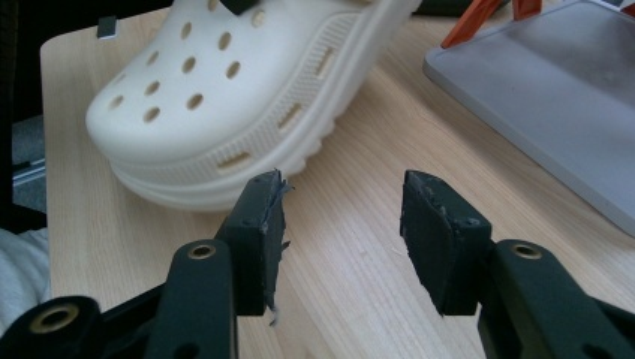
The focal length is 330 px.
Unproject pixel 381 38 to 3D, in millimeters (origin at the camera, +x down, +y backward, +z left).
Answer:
(-77, -177, -35)

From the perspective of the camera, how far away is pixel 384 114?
0.293 meters

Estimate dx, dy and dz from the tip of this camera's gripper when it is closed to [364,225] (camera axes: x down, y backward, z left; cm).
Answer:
(2.6, -11.4, -2.5)

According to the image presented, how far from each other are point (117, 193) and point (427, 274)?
245mm

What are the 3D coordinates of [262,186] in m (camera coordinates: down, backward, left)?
(0.002, -0.091, 0.015)

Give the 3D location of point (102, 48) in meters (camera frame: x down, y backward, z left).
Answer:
(-0.149, -0.369, 0.245)

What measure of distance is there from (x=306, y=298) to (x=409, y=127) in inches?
6.64

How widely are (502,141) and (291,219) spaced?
18.8 centimetres

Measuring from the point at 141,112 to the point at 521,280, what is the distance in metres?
0.171

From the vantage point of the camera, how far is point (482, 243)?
0.072 metres

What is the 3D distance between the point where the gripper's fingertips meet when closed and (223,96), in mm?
81

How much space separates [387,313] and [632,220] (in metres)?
0.175

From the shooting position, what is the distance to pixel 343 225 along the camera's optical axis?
0.746ft

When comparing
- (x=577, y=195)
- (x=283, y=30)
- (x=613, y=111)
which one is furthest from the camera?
(x=613, y=111)

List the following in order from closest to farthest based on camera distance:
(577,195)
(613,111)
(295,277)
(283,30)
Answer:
(283,30) < (295,277) < (577,195) < (613,111)

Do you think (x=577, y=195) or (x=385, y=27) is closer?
(x=385, y=27)

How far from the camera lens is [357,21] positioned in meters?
0.164

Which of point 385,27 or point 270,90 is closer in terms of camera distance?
point 270,90

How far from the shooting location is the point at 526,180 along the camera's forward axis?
246 millimetres

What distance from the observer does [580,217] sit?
226 millimetres

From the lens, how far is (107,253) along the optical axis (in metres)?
0.220

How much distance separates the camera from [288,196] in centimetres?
24.2

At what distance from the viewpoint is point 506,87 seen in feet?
0.984

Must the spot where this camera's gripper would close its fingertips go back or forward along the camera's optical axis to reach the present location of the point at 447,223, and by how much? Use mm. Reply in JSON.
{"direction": "back", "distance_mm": 38}

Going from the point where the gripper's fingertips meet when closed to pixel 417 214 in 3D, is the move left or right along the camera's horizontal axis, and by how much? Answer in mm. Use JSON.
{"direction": "right", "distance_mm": 19}

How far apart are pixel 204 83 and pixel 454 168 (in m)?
0.193
